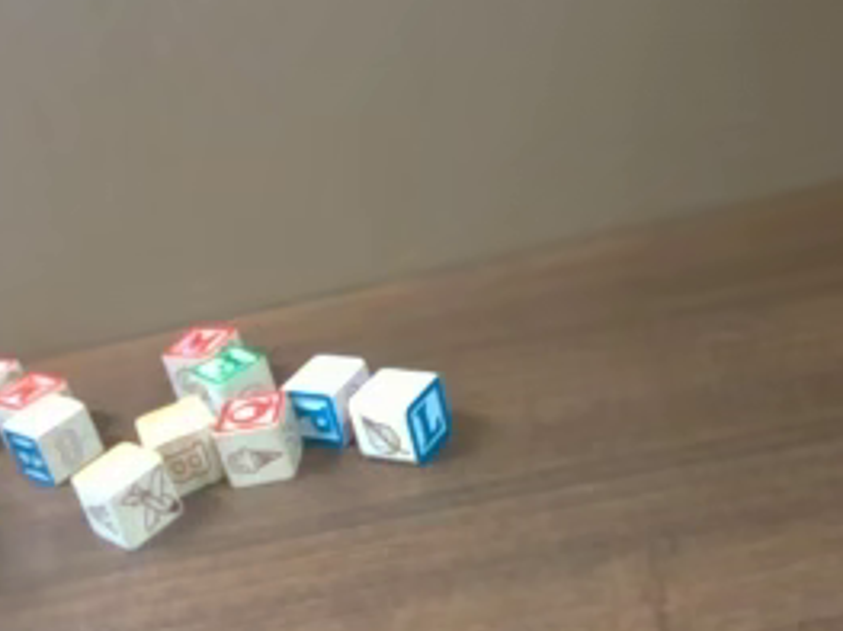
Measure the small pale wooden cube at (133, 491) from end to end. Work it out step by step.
True span ≈ 3.8 cm
Edge pixels: (90, 524), (164, 468)
Span in the image = √((164 − 90)² + (524 − 468)²) = 93 px
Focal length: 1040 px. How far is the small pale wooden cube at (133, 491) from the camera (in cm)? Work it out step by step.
Depth = focal length × true span ÷ span in the image = 1040 × 3.8 ÷ 93 = 42.5 cm
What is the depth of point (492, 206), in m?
0.625
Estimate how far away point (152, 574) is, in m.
0.423
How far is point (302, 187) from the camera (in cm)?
61.1
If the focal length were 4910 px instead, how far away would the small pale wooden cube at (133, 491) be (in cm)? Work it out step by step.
Depth = focal length × true span ÷ span in the image = 4910 × 3.8 ÷ 93 = 200.6 cm
